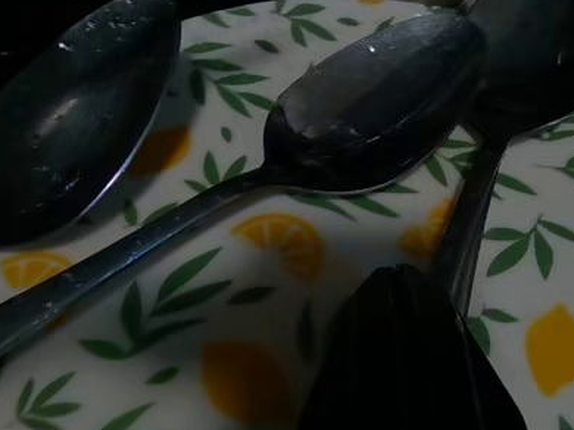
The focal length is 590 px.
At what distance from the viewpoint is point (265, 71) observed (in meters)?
0.179

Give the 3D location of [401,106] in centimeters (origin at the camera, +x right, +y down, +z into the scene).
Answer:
(2.9, -2.7, 14.6)

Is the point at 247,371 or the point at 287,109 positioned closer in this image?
the point at 247,371

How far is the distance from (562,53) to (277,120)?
81 mm

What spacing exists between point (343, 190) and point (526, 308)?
5.2cm

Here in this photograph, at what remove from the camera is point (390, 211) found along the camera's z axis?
14.5cm

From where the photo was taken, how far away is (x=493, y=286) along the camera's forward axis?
130 mm

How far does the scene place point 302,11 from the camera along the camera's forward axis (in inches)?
7.66

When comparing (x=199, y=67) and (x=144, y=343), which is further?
(x=199, y=67)

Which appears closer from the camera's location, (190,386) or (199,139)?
(190,386)

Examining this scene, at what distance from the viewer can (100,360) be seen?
0.123 meters

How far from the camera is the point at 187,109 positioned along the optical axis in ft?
0.558

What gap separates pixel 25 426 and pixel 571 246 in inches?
4.86

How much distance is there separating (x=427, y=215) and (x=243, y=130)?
5.7cm

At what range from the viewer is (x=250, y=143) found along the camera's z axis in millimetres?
163

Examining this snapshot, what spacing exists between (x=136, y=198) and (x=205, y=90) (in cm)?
4.2

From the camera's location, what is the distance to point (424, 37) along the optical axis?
0.158 m

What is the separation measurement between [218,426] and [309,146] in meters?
0.069

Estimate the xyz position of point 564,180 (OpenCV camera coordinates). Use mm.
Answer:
(73, -9, 148)

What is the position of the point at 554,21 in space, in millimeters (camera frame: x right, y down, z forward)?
(75, -55, 159)

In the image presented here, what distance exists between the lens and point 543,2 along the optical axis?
16.2 centimetres
